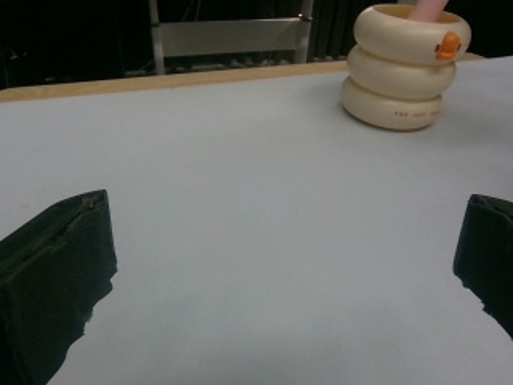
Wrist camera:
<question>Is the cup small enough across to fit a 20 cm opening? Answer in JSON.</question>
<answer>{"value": true}</answer>
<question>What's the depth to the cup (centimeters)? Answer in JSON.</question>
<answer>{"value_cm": 29.9}</answer>
